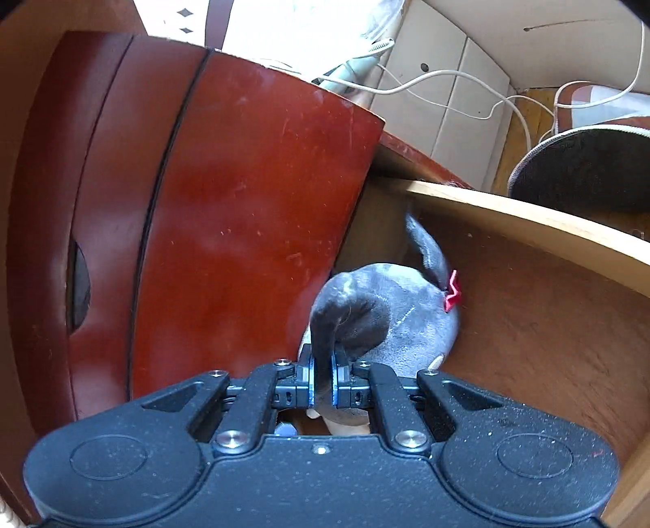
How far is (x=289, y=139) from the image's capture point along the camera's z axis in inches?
6.80

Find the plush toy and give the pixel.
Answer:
(390,313)

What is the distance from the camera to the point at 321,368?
11.5cm

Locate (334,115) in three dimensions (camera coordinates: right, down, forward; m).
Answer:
(0.010, -0.114, 0.177)

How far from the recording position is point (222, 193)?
6.71 inches

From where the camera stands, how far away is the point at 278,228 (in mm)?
196

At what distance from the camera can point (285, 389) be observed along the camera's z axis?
9.2 cm

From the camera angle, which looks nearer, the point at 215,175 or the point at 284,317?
the point at 215,175

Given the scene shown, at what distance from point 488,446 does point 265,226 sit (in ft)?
0.57

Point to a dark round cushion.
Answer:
(585, 171)

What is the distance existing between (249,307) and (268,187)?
0.276 ft

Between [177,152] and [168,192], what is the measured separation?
0.02 m

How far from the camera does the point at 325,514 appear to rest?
0.04m

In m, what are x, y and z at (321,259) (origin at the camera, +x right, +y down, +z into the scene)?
(0.001, -0.020, 0.219)

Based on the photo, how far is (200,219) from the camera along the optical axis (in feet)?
0.56

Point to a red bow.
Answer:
(452,293)

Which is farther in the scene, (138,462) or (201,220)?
(201,220)

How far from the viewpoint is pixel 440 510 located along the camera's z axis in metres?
0.04

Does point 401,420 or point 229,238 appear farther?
point 229,238

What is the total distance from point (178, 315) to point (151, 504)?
16.9cm
